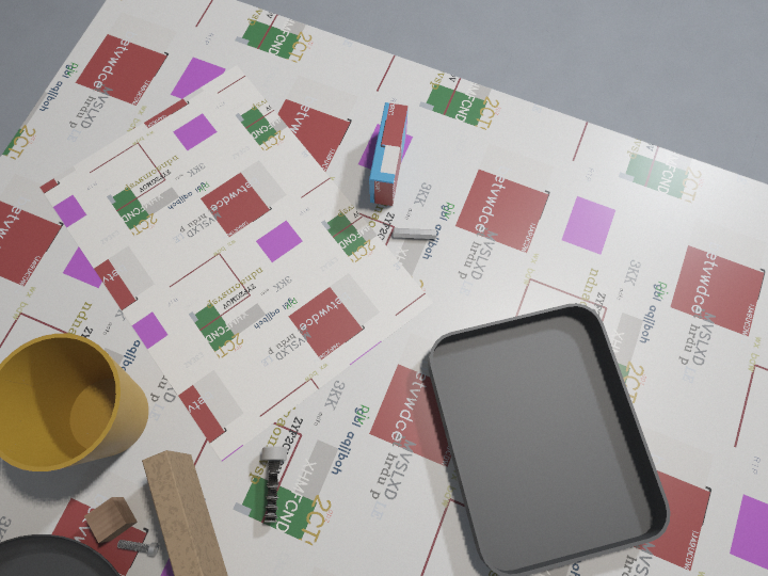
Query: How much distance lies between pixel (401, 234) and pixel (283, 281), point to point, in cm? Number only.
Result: 10.8
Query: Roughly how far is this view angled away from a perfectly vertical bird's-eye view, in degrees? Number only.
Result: 18
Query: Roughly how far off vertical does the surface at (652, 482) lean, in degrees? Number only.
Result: 2
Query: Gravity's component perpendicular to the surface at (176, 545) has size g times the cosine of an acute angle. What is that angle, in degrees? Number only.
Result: 0
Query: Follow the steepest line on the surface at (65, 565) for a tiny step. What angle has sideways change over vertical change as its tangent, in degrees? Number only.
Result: 90
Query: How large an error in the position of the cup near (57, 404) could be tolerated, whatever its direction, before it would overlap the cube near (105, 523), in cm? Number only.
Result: 2.9
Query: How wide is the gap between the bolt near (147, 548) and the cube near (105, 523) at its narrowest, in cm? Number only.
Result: 0.4
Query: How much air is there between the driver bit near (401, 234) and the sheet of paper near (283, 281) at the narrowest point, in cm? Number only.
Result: 1.0
